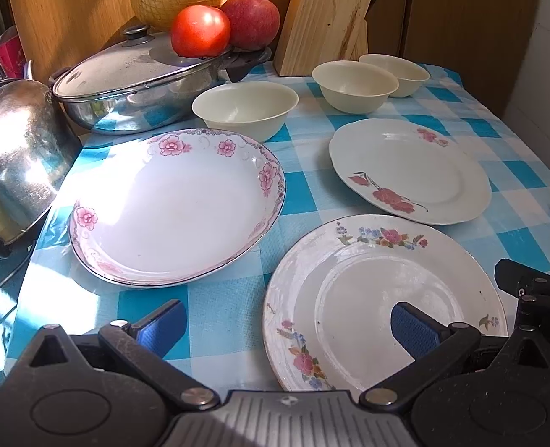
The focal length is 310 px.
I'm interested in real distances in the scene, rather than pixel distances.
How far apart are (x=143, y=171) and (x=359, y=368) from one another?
0.253 m

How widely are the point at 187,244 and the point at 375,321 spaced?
152 mm

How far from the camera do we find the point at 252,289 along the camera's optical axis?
0.216 metres

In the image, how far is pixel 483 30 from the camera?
1.550 ft

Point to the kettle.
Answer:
(5,162)

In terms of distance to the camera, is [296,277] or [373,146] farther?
[373,146]

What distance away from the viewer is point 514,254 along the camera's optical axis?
9.05 inches

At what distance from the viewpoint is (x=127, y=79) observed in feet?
0.942

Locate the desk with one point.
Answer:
(219,321)

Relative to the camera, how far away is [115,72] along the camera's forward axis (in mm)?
294

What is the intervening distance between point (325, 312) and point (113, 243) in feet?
0.568

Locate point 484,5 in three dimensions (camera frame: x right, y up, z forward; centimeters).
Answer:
(43.2, 46.7, 42.5)

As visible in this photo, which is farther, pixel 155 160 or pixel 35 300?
pixel 155 160

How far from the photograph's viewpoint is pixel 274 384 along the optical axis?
0.560ft

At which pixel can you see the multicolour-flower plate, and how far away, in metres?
(383, 300), 0.201 metres

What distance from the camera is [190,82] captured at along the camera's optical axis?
0.322 metres

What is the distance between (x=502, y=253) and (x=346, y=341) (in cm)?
17.7

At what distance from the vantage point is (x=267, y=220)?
0.221 m

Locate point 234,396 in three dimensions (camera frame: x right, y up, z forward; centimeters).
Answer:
(-0.9, -3.7, 6.0)
